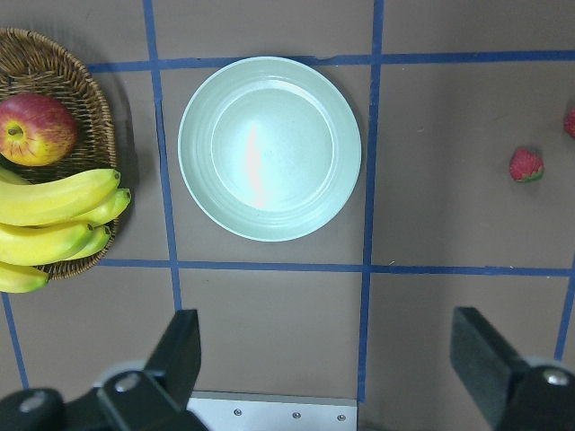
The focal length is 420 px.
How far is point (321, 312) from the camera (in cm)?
52.8
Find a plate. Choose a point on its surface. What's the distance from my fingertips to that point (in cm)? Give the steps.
Where the fingertips would meet: at (325, 316), depth ≈ 15.9 cm
Plate: at (270, 143), depth ≈ 46.6 cm
Ahead = object depth − fingertip depth = 46.6 − 15.9 = 30.7 cm
Right of the fingertips ≈ -3.8 cm
Down from the fingertips ≈ -11.7 cm
Straight-line distance = √(ahead² + right² + down²) = √(30.7² + (-3.8)² + (-11.7)²) = 33.1 cm
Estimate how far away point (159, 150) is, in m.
0.486
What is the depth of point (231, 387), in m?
0.575
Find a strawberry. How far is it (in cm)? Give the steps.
Pixel: (526, 166)
Opposite edges: (526, 149), (526, 181)
Size in the image = 181 − 149 = 32 px
Physical size ≈ 3.5 cm
Depth = focal length × physical size ÷ size in the image = 420 × 3.5 ÷ 32 = 45.9 cm
